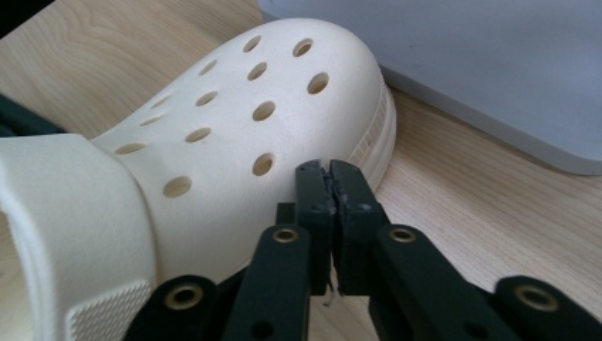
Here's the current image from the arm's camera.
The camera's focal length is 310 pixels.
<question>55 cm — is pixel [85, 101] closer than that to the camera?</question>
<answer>Yep.</answer>
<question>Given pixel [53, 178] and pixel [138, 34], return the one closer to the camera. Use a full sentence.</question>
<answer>Between pixel [53, 178] and pixel [138, 34], the one more in the foreground is pixel [53, 178].</answer>
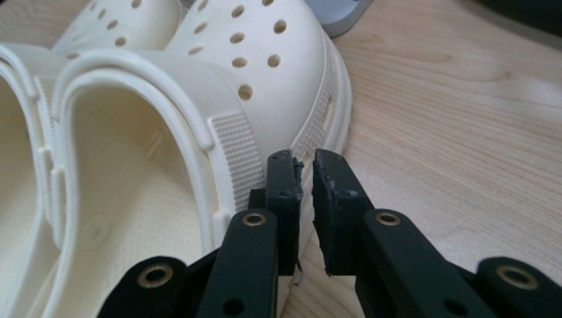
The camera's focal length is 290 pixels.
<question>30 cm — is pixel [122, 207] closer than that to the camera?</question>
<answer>Yep.</answer>
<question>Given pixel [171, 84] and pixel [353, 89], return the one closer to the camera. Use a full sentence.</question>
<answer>Between pixel [171, 84] and pixel [353, 89], the one more in the foreground is pixel [171, 84].</answer>
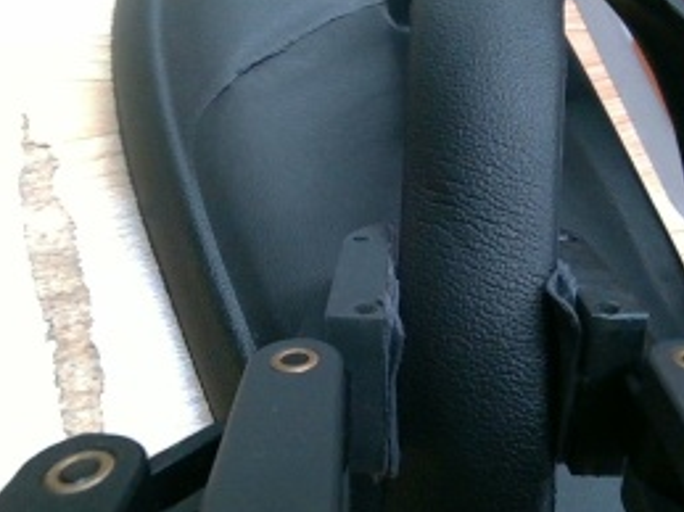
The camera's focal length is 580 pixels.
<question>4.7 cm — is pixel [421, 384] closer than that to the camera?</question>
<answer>Nope.</answer>
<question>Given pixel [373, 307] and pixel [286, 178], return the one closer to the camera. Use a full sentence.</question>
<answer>Between pixel [373, 307] and pixel [286, 178], the one more in the foreground is pixel [373, 307].</answer>
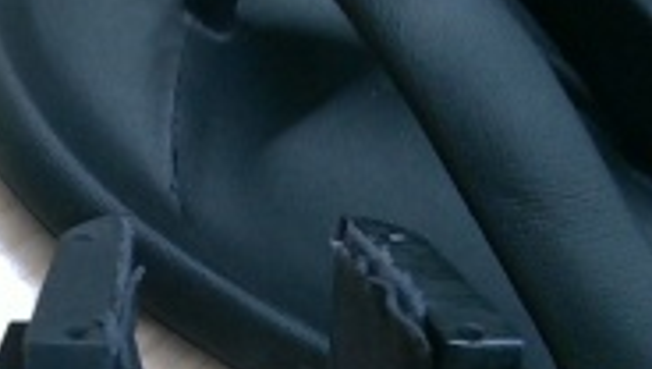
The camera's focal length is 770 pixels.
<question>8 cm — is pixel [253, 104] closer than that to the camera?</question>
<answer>Nope.</answer>
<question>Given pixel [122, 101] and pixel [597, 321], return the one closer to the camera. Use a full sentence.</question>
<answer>Between pixel [122, 101] and pixel [597, 321], the one more in the foreground is pixel [597, 321].</answer>
